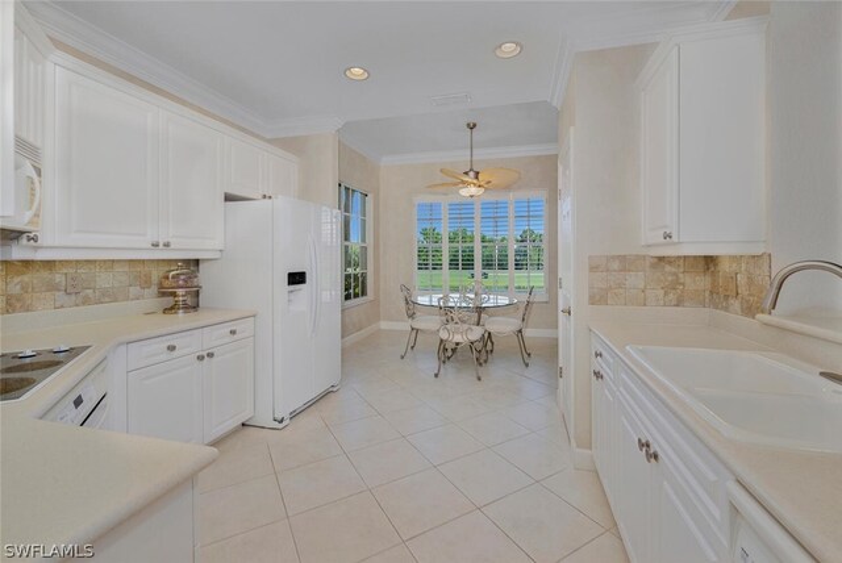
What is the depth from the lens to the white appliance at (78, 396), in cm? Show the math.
Edge pixels: (42, 419), (106, 360)
Real span across the line of sight ≈ 34.1 cm
Span in pixels = √((106 - 42)² + (419 - 360)²) = 87 px
Focal length ≈ 360 px
Distance = focal length × real span / span in pixels = 360 × 34.1 / 87 = 141.1 cm
